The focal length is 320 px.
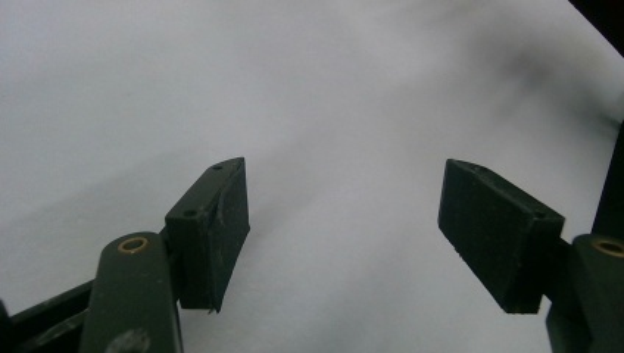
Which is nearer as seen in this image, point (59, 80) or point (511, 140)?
point (59, 80)

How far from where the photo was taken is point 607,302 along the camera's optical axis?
5.1 centimetres

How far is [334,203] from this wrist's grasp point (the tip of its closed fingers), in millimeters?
53

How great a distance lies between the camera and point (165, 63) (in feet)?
0.509

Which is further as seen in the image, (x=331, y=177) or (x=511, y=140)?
(x=511, y=140)

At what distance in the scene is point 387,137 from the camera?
0.197m

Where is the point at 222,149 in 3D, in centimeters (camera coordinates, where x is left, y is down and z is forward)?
(4.2, -1.3, 15.0)

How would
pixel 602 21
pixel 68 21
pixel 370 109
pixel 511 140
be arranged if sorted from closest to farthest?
1. pixel 68 21
2. pixel 370 109
3. pixel 511 140
4. pixel 602 21

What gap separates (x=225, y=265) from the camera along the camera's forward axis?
8.1 cm

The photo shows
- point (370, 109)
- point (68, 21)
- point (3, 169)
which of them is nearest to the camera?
point (3, 169)

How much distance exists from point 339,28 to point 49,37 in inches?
6.34

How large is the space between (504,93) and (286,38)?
20.0cm

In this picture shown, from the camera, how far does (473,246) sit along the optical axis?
8.9cm

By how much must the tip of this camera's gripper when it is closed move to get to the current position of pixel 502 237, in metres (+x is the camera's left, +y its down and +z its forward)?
(-0.037, 0.013, -0.034)

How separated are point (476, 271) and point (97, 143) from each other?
5.68 inches

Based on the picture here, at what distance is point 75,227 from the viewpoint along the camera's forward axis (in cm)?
11.5

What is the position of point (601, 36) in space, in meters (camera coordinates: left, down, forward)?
(-0.388, -0.189, 0.427)

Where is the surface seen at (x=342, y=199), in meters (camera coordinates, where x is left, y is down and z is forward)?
(-0.015, 0.012, 0.166)

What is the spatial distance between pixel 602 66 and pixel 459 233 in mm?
455

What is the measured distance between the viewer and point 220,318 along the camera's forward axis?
0.122 m

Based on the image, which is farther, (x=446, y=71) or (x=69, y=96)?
(x=446, y=71)

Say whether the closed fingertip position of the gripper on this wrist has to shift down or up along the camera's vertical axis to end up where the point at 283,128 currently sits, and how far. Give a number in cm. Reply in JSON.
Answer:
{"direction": "up", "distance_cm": 2.7}

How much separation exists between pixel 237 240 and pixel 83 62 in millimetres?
114

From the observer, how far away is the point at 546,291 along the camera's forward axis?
0.237ft

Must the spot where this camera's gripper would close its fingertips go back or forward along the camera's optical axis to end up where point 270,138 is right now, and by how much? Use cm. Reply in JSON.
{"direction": "forward", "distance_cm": 5.1}

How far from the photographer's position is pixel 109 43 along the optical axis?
14.8 centimetres

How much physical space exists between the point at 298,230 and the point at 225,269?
7.1cm
